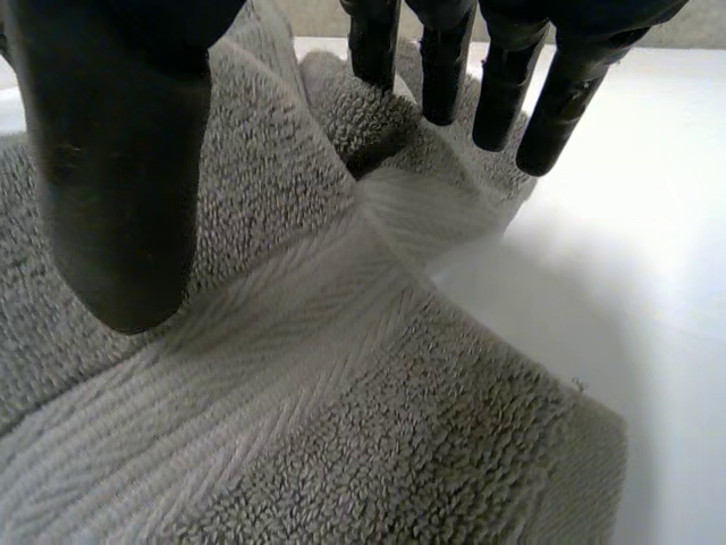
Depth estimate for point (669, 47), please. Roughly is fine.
533 millimeters.
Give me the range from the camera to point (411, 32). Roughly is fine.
703 millimeters.
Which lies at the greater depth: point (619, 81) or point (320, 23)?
Point (320, 23).
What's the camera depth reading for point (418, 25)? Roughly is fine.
690 millimeters.
